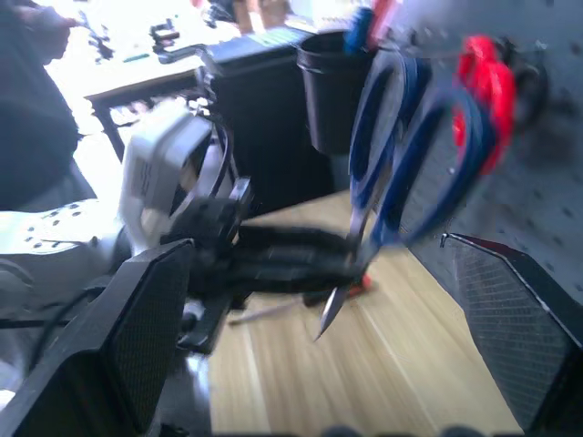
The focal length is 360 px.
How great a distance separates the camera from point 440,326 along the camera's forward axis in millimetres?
381

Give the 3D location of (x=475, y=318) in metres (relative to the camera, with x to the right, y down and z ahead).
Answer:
(0.047, 0.025, 0.087)

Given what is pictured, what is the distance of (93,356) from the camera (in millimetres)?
57

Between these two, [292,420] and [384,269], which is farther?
[384,269]

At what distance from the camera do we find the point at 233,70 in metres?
0.79

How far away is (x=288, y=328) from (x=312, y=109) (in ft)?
0.85

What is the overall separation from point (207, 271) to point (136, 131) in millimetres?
72

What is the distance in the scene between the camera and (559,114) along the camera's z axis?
23.0 centimetres

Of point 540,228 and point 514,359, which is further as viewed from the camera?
point 540,228

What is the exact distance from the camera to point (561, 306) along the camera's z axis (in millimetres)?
64

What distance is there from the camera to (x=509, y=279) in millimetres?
74

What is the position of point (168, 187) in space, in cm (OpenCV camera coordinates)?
(-5.5, -1.5, 16.6)

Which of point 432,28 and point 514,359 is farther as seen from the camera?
point 432,28

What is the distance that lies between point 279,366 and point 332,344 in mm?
62

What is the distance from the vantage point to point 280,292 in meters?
0.18

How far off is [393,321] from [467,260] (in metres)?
0.33

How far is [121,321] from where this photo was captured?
0.06 m

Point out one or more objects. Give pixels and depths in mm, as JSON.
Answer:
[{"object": "screwdriver", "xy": [272, 311], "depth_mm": 442}]
